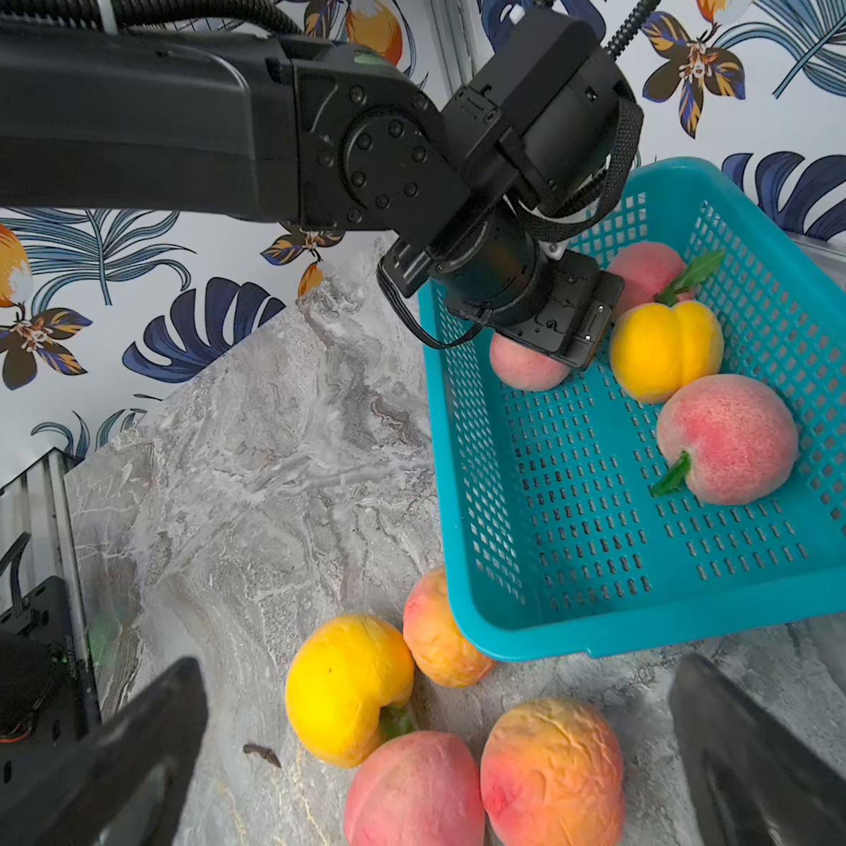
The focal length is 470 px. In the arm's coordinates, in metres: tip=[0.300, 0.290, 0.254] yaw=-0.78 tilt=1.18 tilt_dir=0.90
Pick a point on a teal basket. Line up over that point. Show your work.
Teal basket: pixel (584, 565)
Spot straight below the gripper: (537, 779)
Gap right in the picture ≈ 0.041 m
Gap up in the picture ≈ 0.121 m
Picture right, in the arm's axes = (cos(yaw), sin(yaw)) = (cos(-0.78), sin(-0.78)) = (0.711, -0.703)
Picture up, in the arm's axes = (-sin(yaw), cos(yaw)) = (0.703, 0.711)
Move = gap right × picture right + gap up × picture up = 0.041 × (0.711, -0.703) + 0.121 × (0.703, 0.711) = (0.114, 0.057) m
Target = tip + move = (0.300, 0.290) + (0.114, 0.057) = (0.414, 0.347) m
Length of the move = √(0.114² + 0.057²) = 0.127 m
Lined up before moving (within 0.02 m)? 0.127 ≥ 0.02, so no
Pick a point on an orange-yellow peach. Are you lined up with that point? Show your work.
Orange-yellow peach: pixel (452, 662)
Spot straight below the gripper: (537, 779)
Gap right in the picture ≈ -0.046 m
Gap up in the picture ≈ 0.055 m
Picture right, in the arm's axes = (cos(yaw), sin(yaw)) = (cos(-0.78), sin(-0.78)) = (0.711, -0.703)
Picture up, in the arm's axes = (-sin(yaw), cos(yaw)) = (0.703, 0.711)
Move = gap right × picture right + gap up × picture up = -0.046 × (0.711, -0.703) + 0.055 × (0.703, 0.711) = (0.006, 0.071) m
Target = tip + move = (0.300, 0.290) + (0.006, 0.071) = (0.306, 0.361) m
Length of the move = √(0.006² + 0.071²) = 0.071 m
Lined up (within 0.02 m)? 0.071 ≥ 0.02, so no
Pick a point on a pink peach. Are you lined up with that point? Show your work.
Pink peach: pixel (725, 421)
Spot straight below the gripper: (537, 779)
Gap right in the picture ≈ 0.136 m
Gap up in the picture ≈ 0.164 m
Picture right, in the arm's axes = (cos(yaw), sin(yaw)) = (cos(-0.78), sin(-0.78)) = (0.711, -0.703)
Picture up, in the arm's axes = (-sin(yaw), cos(yaw)) = (0.703, 0.711)
Move = gap right × picture right + gap up × picture up = 0.136 × (0.711, -0.703) + 0.164 × (0.703, 0.711) = (0.212, 0.021) m
Target = tip + move = (0.300, 0.290) + (0.212, 0.021) = (0.512, 0.311) m
Length of the move = √(0.212² + 0.021²) = 0.213 m
Lined up (within 0.02 m)? 0.213 ≥ 0.02, so no
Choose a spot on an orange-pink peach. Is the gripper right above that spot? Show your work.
Orange-pink peach: pixel (522, 368)
Spot straight below the gripper: (537, 779)
Gap right in the picture ≈ 0.018 m (as if seen from straight overhead; perspective puts the point's pixel left of the landing spot)
Gap up in the picture ≈ 0.259 m
Picture right, in the arm's axes = (cos(yaw), sin(yaw)) = (cos(-0.78), sin(-0.78)) = (0.711, -0.703)
Picture up, in the arm's axes = (-sin(yaw), cos(yaw)) = (0.703, 0.711)
Move = gap right × picture right + gap up × picture up = 0.018 × (0.711, -0.703) + 0.259 × (0.703, 0.711) = (0.195, 0.171) m
Target = tip + move = (0.300, 0.290) + (0.195, 0.171) = (0.495, 0.461) m
Length of the move = √(0.195² + 0.171²) = 0.259 m
Lined up (within 0.02 m)? 0.259 ≥ 0.02, so no
